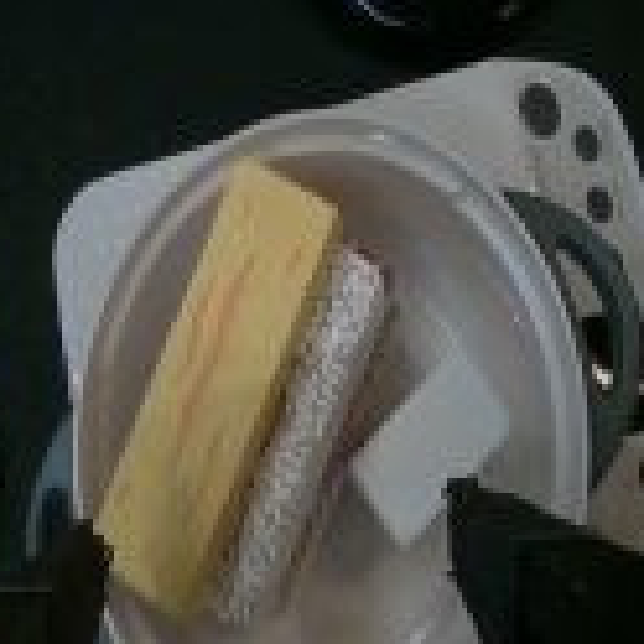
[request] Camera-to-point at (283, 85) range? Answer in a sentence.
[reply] The camera sees the point at (283, 85) at a depth of 0.342 meters.
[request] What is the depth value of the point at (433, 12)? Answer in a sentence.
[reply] The range from the camera to the point at (433, 12) is 0.325 meters.
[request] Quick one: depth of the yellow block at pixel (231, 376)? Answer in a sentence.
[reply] The depth of the yellow block at pixel (231, 376) is 0.205 meters.
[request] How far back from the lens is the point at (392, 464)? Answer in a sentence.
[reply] The estimated depth of the point at (392, 464) from the camera is 0.228 meters.
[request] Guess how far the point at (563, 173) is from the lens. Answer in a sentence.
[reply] Measured from the camera, the point at (563, 173) is 0.288 meters away.
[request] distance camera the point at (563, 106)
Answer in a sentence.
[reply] Looking through the camera, the point at (563, 106) is about 0.293 meters away.
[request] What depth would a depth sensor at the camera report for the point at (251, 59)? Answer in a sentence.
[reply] The depth of the point at (251, 59) is 0.345 meters.
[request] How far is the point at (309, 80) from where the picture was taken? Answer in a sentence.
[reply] The camera depth at the point at (309, 80) is 0.342 meters.
